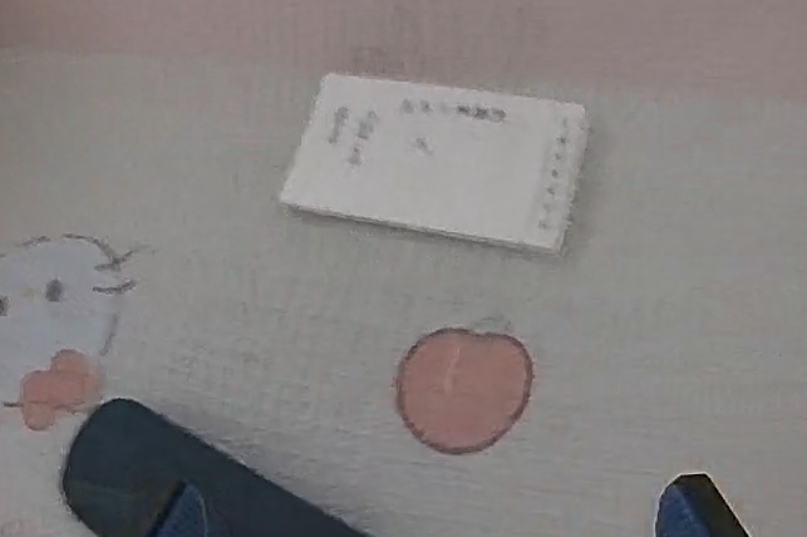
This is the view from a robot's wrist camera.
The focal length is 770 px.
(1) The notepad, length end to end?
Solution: 135 mm
